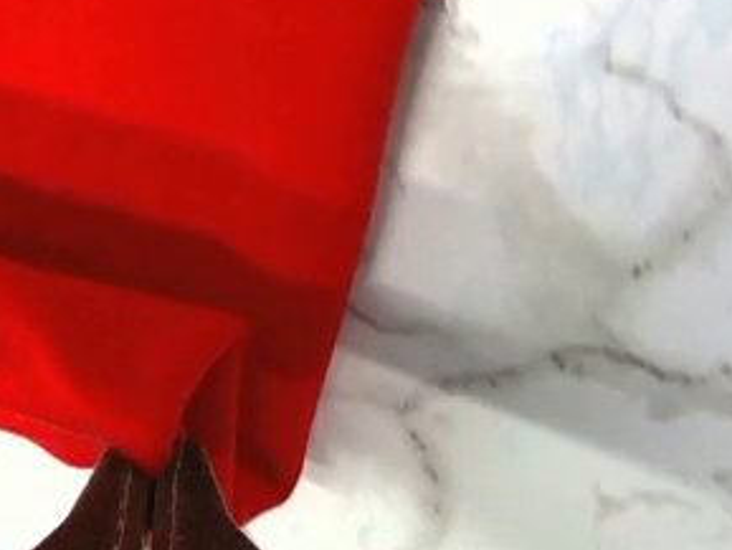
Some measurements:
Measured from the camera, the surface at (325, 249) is 151 mm away.
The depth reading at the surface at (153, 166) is 156 mm.
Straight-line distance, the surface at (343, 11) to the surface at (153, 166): 43 mm.
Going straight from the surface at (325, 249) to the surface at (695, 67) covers 56 mm.
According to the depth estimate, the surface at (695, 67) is 121 mm from the camera.
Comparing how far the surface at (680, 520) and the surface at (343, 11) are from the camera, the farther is the surface at (680, 520).
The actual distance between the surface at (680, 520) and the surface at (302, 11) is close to 91 mm.
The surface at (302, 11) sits 133 mm from the camera.
